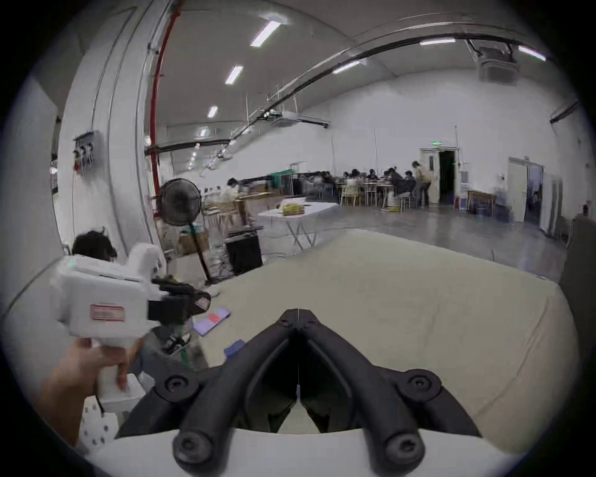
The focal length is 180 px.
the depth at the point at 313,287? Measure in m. The depth is 0.82 m.
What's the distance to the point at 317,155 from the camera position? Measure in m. I'd say 9.00 m.
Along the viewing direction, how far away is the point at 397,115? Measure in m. The camera is 5.18 m from the point at 397,115.
